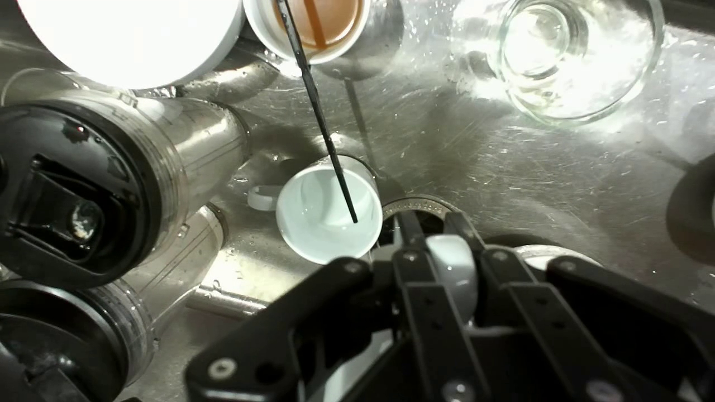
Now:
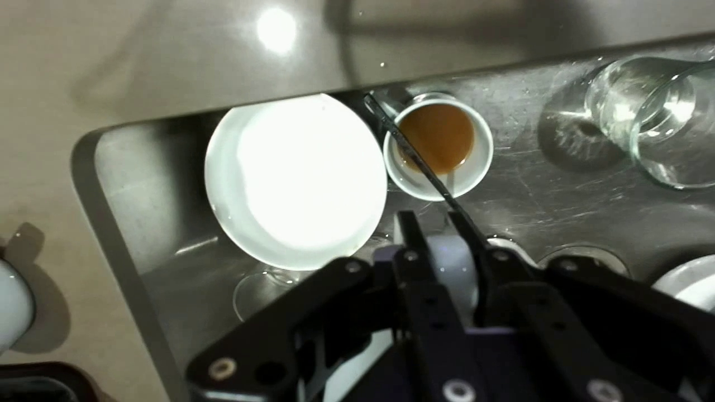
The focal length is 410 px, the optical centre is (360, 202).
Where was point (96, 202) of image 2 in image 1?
out of view
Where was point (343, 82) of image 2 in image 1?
out of view
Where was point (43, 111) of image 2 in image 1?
out of view
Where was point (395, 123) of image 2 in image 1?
out of view
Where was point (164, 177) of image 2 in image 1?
out of view
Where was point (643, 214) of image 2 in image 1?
[505, 189]
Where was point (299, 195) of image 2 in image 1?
out of view
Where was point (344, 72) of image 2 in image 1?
out of view
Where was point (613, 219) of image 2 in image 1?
[476, 183]
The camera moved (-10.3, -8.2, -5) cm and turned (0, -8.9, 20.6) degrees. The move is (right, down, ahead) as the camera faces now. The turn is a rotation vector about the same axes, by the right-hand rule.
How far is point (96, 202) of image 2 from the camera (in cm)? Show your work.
Same point in image 1: out of view, so can't triangulate
Estimated depth ≈ 26.6 cm
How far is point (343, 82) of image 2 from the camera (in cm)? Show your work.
Same point in image 1: out of view, so can't triangulate
Estimated depth ≈ 20.8 cm
